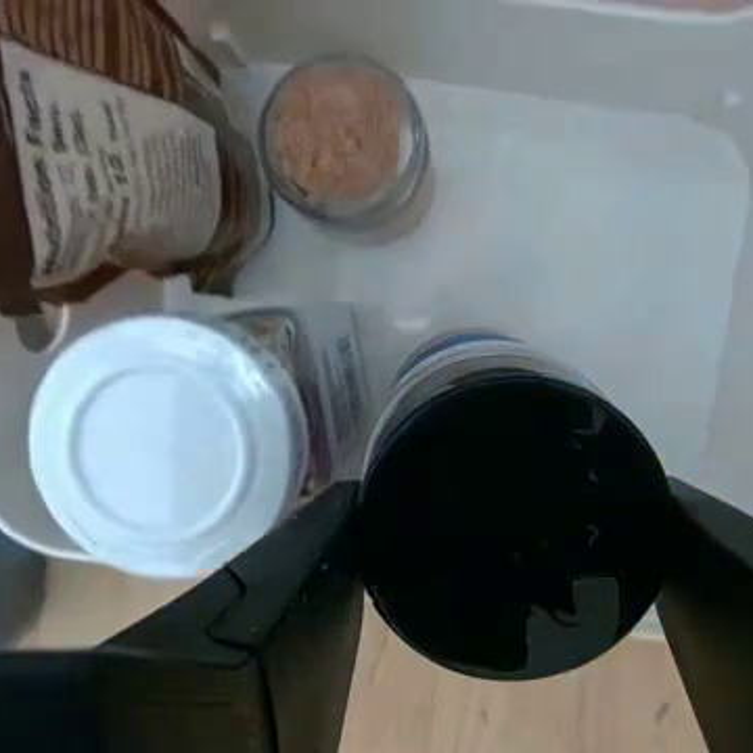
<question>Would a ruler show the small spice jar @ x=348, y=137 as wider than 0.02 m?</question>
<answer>yes</answer>
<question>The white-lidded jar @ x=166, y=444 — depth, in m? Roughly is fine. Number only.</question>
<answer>0.11</answer>
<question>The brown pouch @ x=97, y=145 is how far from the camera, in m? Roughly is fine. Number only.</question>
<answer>0.12</answer>
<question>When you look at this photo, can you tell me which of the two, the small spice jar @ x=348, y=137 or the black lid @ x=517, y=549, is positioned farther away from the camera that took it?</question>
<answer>small spice jar</answer>
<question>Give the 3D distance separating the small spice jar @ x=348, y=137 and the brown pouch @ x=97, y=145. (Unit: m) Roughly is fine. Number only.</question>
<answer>0.05</answer>
